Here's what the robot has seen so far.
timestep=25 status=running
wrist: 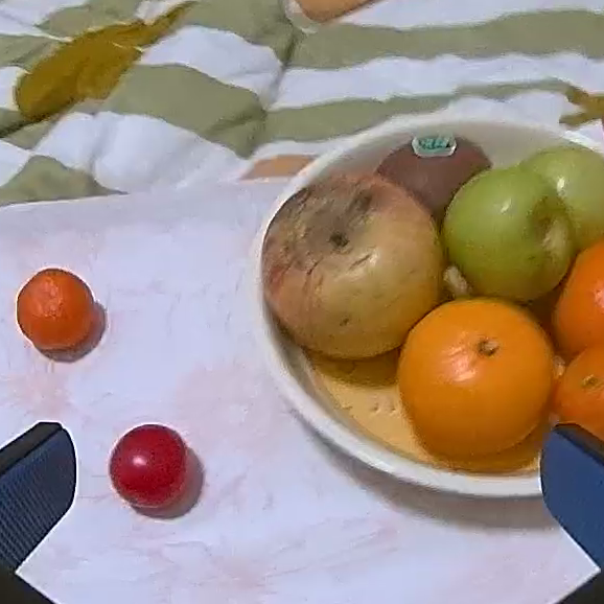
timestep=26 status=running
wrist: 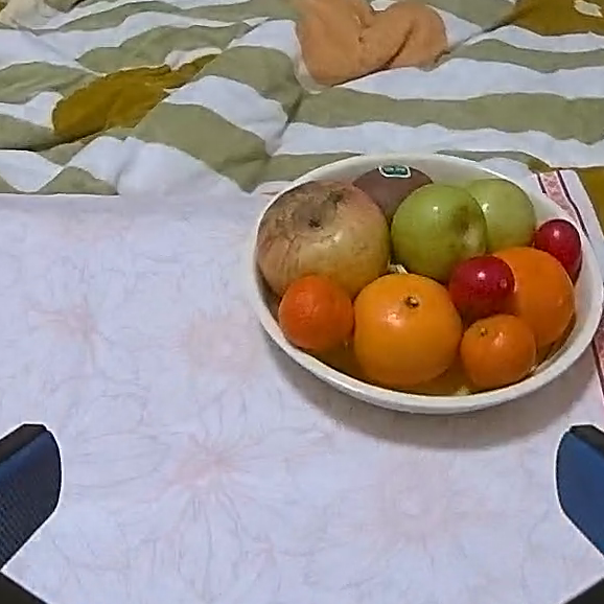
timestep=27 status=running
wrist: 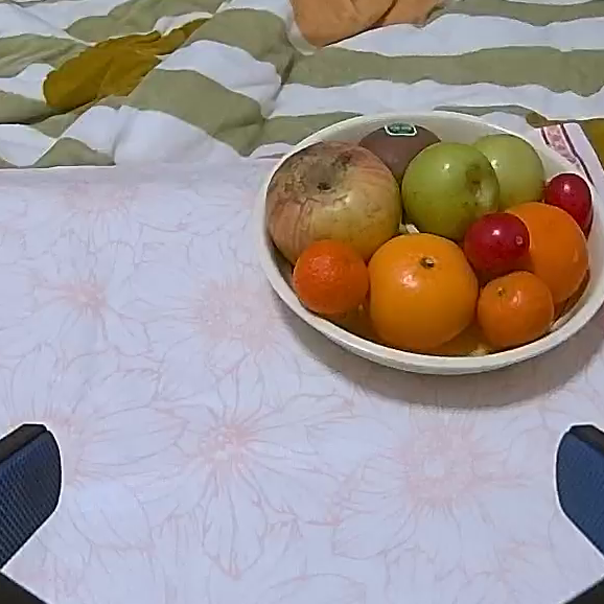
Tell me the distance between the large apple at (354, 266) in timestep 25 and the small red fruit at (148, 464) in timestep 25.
Straight line: 10.6 centimeters.
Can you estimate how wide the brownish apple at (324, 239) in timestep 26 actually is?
6.9 centimeters, roughly.
